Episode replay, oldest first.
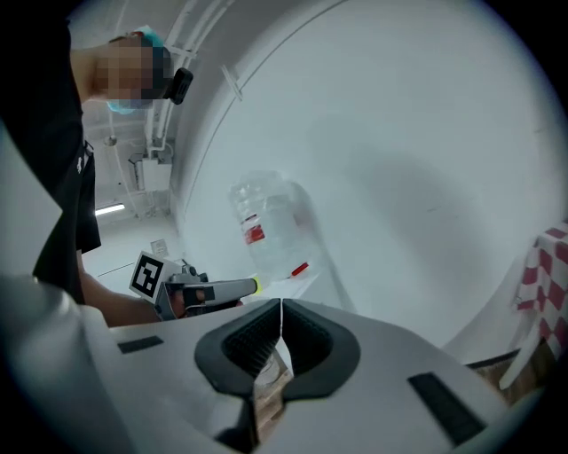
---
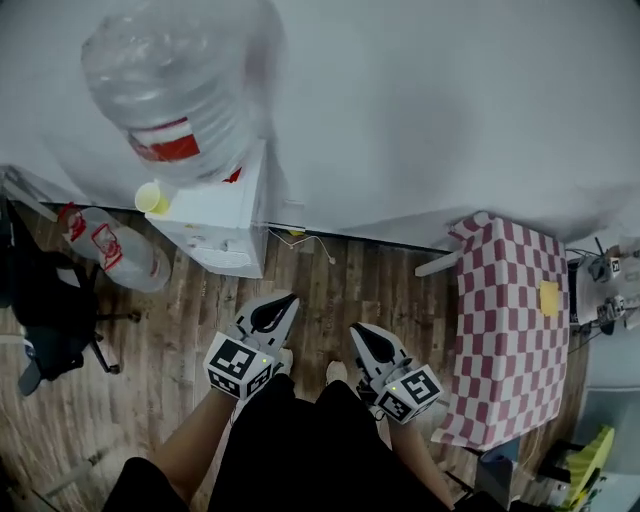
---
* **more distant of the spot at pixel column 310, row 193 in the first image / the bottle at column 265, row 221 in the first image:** The spot at pixel column 310, row 193 in the first image
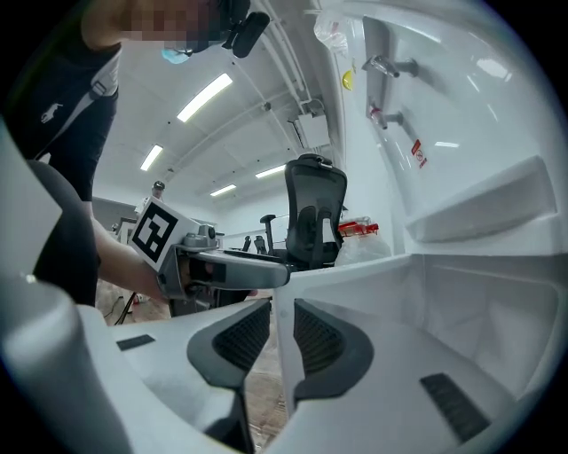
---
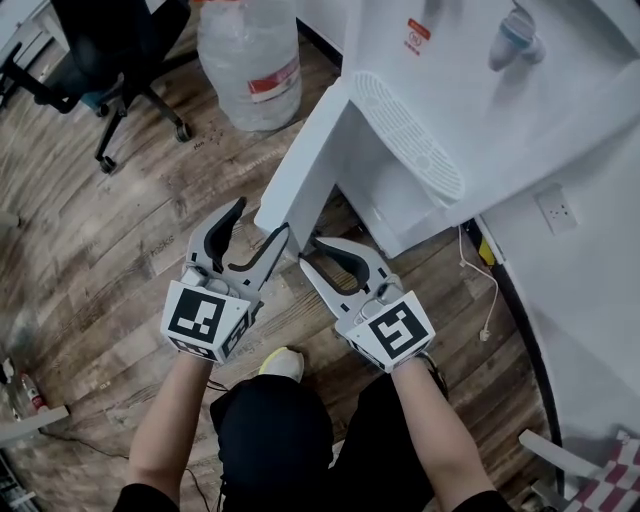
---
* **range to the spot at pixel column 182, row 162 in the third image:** 3134 mm
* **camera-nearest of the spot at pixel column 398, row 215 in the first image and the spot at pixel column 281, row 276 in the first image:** The spot at pixel column 398, row 215 in the first image
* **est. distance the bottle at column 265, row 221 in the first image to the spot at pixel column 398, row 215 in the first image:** 476 mm
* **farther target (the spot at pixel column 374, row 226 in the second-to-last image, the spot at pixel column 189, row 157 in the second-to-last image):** The spot at pixel column 189, row 157 in the second-to-last image
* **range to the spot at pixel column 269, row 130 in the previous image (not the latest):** 2769 mm
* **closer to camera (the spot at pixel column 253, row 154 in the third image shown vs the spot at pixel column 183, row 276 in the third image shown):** The spot at pixel column 183, row 276 in the third image shown
